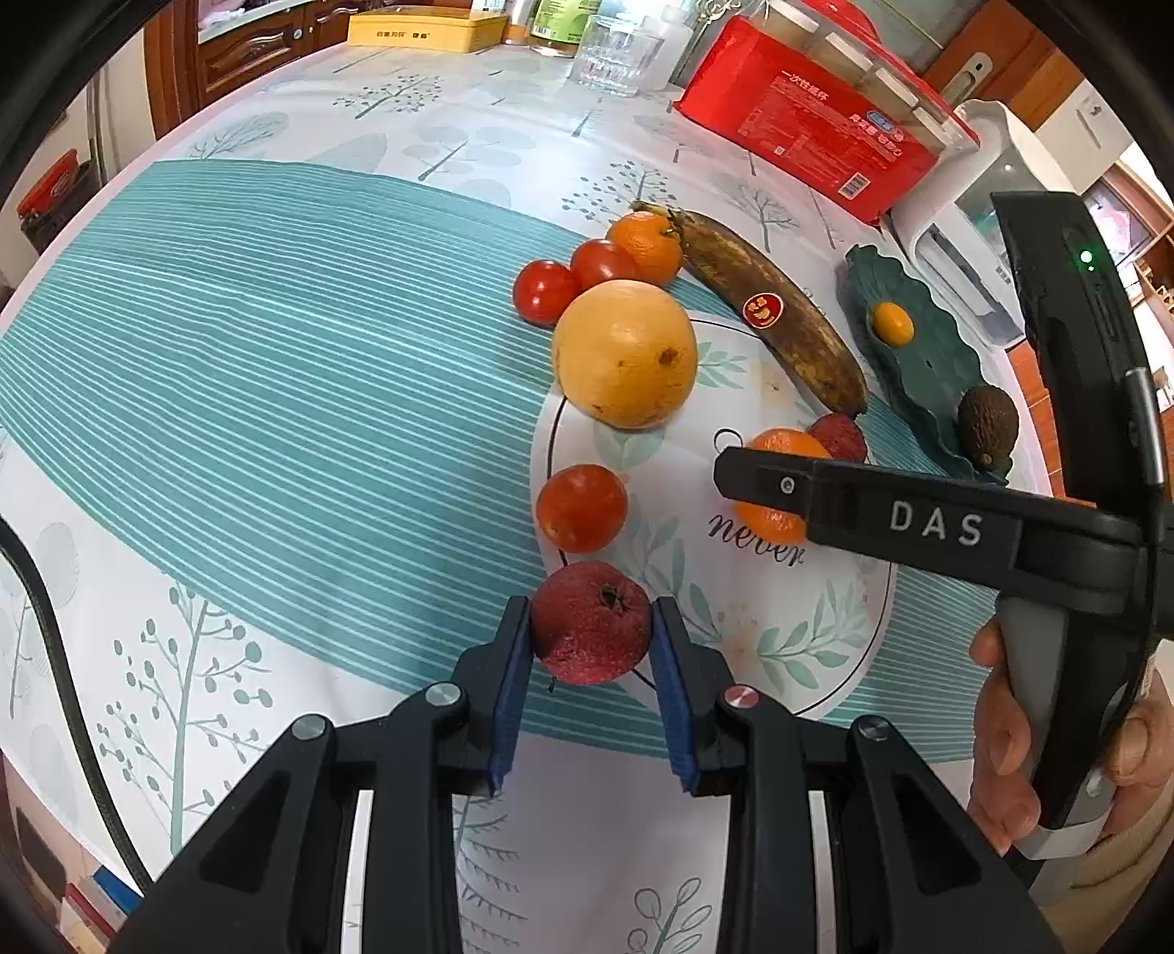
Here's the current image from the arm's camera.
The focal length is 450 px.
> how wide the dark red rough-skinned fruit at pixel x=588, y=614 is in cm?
3.0
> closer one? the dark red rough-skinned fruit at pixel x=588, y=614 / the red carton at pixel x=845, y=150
dark red rough-skinned fruit
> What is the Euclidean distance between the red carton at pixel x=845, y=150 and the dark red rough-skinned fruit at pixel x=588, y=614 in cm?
54.4
